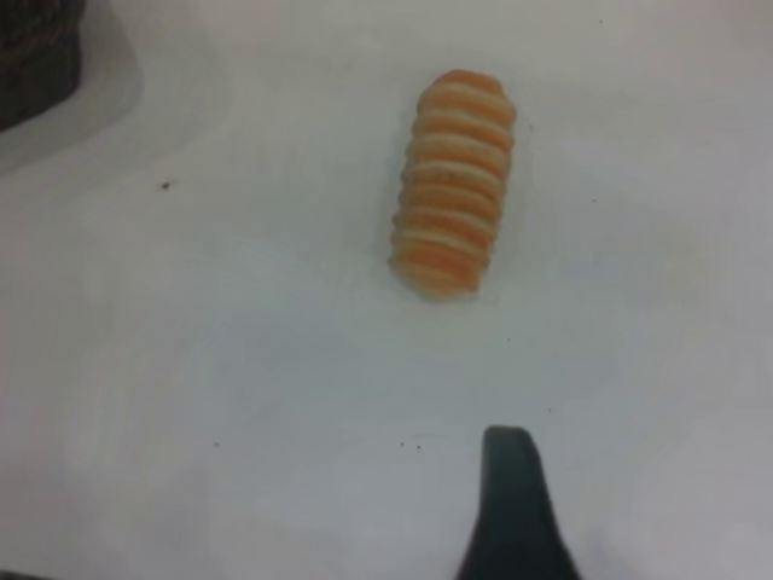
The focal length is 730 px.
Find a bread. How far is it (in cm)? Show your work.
Pixel: (453, 181)
Edge pixels: (433, 296), (474, 73)
Apparent size = √((474 - 433)² + (296 - 73)²) = 227 px
Real size ≈ 14.4 cm
Depth = focal length × real size / apparent size = 730 × 14.4 / 227 = 46.3 cm
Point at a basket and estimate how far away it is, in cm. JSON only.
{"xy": [36, 54], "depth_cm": 44.8}
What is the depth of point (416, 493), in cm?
41.3
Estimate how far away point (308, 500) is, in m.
0.414
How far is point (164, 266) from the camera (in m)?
0.465
